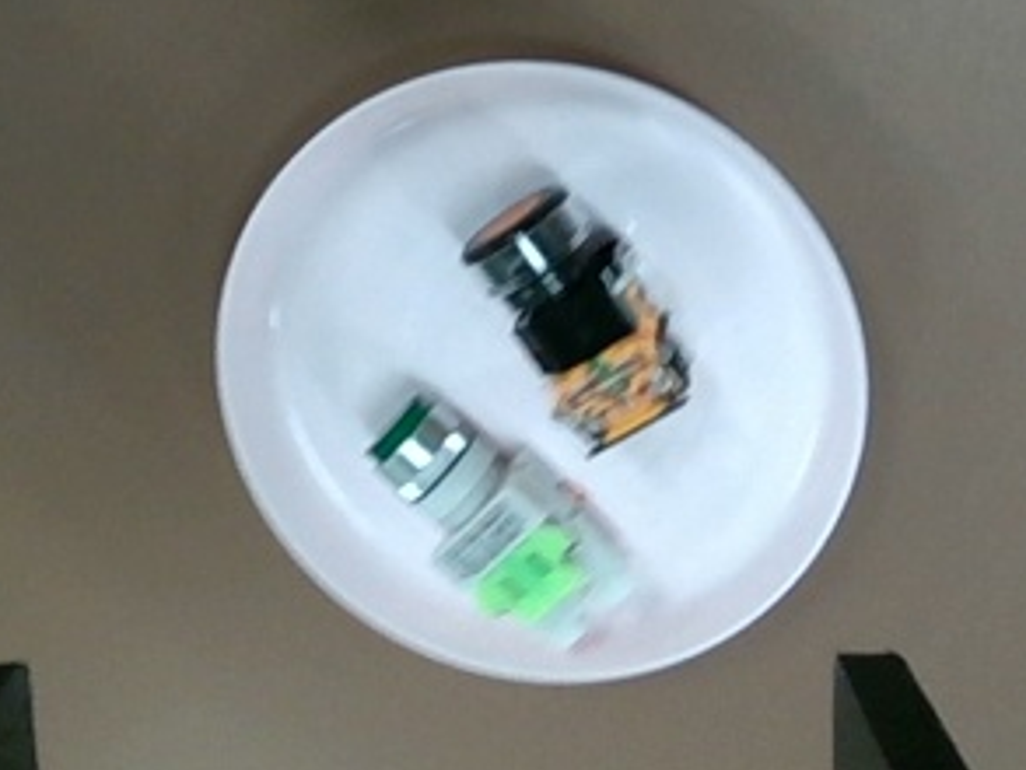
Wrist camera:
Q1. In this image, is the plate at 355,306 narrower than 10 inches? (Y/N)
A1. Y

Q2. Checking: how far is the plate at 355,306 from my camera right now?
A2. Approximately 39.4 centimeters.

